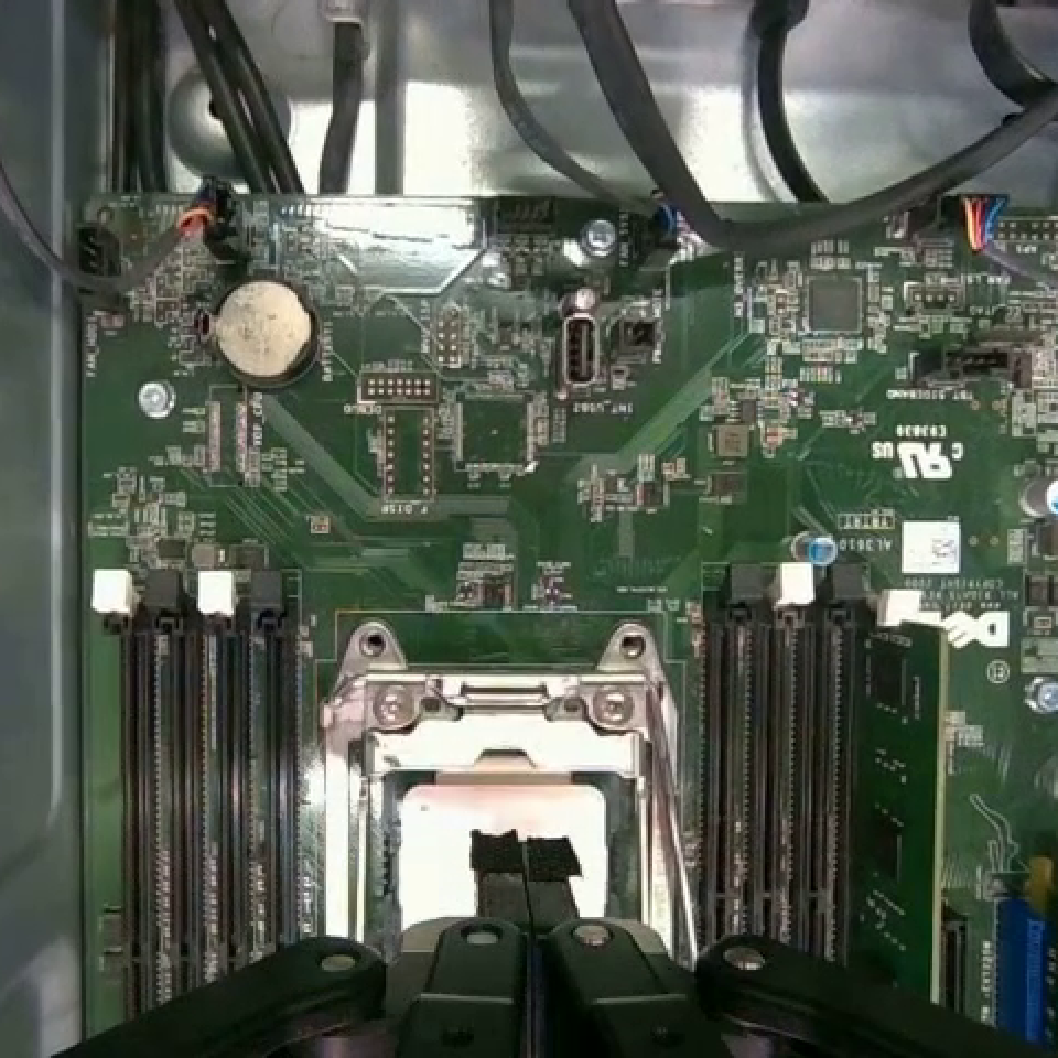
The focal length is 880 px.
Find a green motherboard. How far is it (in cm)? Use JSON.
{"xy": [558, 424], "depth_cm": 19.1}
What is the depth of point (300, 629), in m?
0.19
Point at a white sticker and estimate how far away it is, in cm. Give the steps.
Position in the image: (926, 541)
Edges: (902, 547), (959, 547)
Size in the image = 959 - 902 = 57 px
Physical size ≈ 1.3 cm
Depth = focal length · physical size / size in the image = 880 · 1.3 / 57 = 20.1 cm
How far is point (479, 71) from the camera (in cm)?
20.2
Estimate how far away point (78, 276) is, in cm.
16.6
